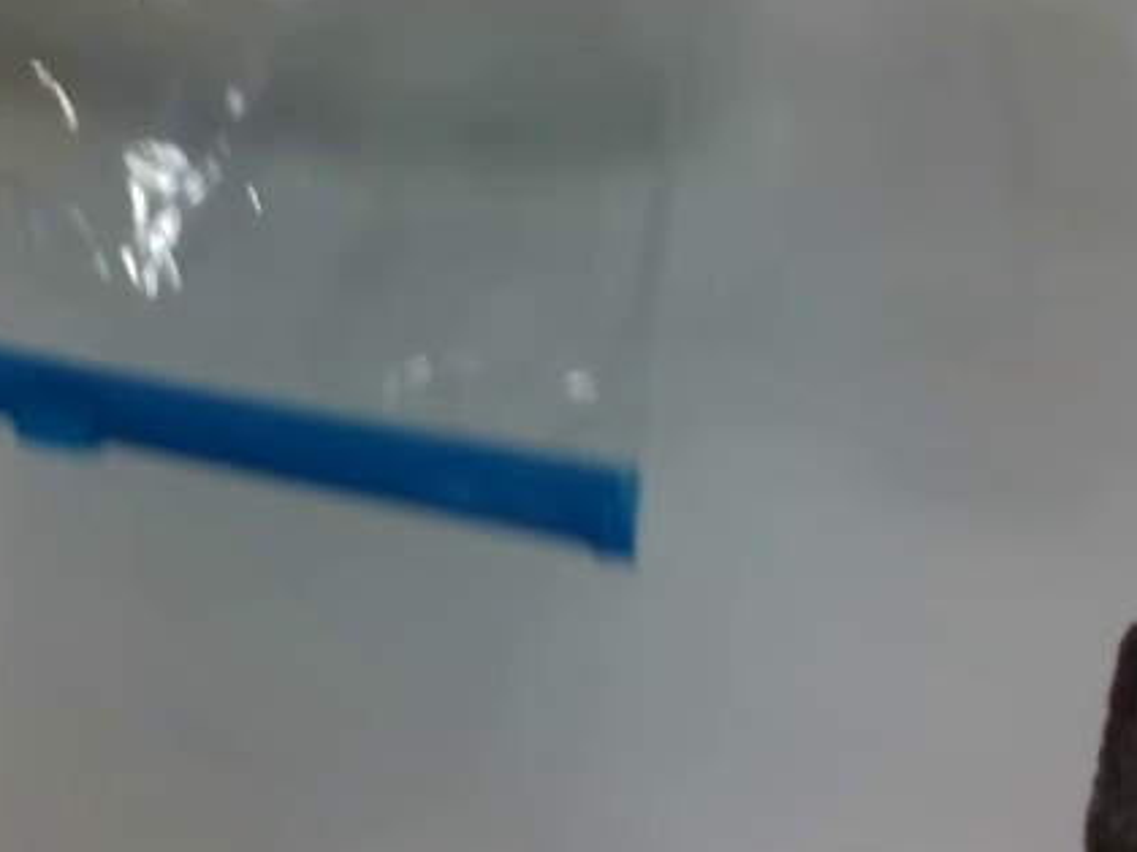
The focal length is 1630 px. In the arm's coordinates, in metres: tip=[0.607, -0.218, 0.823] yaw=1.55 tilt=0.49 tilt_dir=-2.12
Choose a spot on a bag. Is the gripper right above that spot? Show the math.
Bag: pixel (435, 74)
Going straight down, the gripper lands at: (776, 439)
Error right in the image ≈ -0.050 m
Error up in the image ≈ 0.049 m
Image right, in the arm's axes = (cos(yaw), sin(yaw)) = (cos(1.55), sin(1.55)) = (0.021, 1.000)
Image up, in the arm's axes = (-sin(yaw), cos(yaw)) = (-1.000, 0.021)
Move = error right · image right + error up · image up = -0.050 · (0.021, 1.000) + 0.049 · (-1.000, 0.021) = (-0.050, -0.049) m
Goal = tip + move = (0.607, -0.218) + (-0.050, -0.049) = (0.557, -0.267) m
Distance to move = √((-0.050)² + (-0.049)²) = 0.070 m
Lined up (within 0.02 m)? 0.070 ≥ 0.02, so no
